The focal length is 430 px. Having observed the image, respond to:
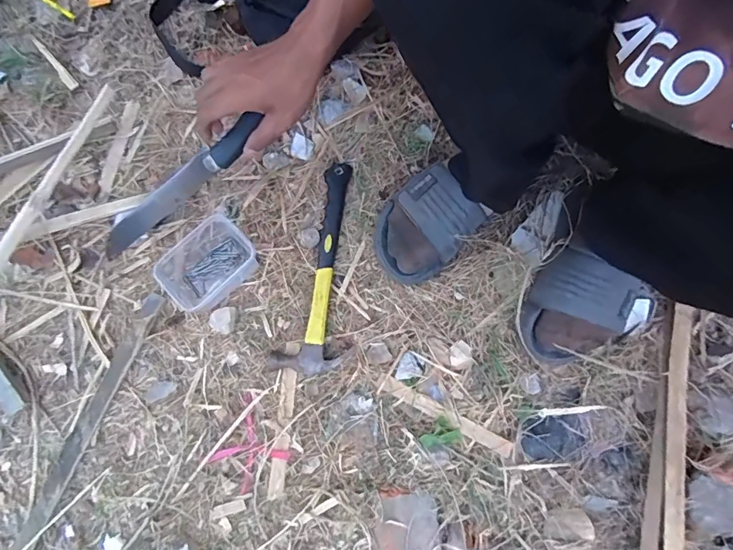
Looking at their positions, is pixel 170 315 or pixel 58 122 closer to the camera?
pixel 170 315

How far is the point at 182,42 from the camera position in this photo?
60.2 centimetres

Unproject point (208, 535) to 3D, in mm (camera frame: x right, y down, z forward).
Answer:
(-175, 289, 480)

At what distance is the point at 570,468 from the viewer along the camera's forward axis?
50.3 cm

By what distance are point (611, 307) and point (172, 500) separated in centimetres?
54.4

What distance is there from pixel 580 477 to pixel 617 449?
6.0 cm

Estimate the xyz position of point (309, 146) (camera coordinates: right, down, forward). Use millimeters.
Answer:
(-77, -174, 586)

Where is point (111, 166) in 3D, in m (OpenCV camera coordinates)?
(-0.335, -0.143, 0.573)

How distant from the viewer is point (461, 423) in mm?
501

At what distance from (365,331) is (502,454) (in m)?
0.211

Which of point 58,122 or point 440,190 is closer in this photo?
point 440,190

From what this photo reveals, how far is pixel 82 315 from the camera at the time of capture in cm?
51.9

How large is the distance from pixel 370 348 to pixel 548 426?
225mm

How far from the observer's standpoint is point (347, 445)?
49.6 cm

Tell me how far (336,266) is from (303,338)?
0.097m

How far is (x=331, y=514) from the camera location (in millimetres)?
479

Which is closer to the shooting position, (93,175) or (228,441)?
(228,441)

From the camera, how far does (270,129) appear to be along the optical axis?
1.457ft

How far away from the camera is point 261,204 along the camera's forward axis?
1.848 feet

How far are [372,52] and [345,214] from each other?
23.3 cm

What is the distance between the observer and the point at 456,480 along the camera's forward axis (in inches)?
19.07
